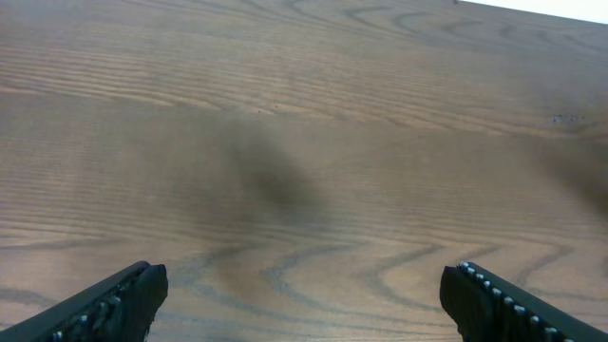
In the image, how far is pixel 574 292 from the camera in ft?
1.256

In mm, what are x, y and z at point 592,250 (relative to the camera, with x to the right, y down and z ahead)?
(389, 107, 416)

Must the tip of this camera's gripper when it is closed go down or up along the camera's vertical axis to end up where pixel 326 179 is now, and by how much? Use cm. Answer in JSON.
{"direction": "up", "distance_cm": 2.4}

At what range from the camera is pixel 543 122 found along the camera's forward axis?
1.697 ft

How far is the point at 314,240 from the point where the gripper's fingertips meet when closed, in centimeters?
26.6

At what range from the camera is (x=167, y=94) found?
414 millimetres

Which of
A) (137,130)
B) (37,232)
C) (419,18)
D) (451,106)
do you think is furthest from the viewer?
(419,18)

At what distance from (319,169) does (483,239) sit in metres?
0.229

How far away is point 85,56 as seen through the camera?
420 mm

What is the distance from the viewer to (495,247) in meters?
0.393

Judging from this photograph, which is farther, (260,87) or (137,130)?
(260,87)

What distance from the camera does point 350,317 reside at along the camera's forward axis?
325 millimetres

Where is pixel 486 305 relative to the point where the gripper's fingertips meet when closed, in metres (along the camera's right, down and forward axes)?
(0.045, -0.001, -0.020)

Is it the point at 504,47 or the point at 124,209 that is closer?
the point at 124,209

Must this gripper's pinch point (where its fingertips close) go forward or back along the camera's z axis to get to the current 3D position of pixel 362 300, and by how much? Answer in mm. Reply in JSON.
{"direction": "forward", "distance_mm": 240}

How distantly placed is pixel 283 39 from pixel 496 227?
42.0 centimetres

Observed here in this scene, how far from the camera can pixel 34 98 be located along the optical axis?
0.379 m

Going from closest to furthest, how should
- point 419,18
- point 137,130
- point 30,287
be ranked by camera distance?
point 30,287, point 137,130, point 419,18

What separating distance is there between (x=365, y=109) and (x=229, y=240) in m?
0.270

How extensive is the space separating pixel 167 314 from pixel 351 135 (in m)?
0.306

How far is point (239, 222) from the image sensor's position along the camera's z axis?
35.2 cm

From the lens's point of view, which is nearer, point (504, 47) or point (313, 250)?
point (313, 250)

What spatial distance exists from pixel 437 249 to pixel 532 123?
30.8 centimetres

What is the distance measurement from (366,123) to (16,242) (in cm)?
42.6

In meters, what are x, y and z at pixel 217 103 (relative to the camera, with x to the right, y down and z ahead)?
(-0.122, -0.094, 0.422)

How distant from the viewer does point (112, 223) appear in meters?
0.327

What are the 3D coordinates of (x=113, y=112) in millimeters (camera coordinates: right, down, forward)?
(-244, -75, 388)
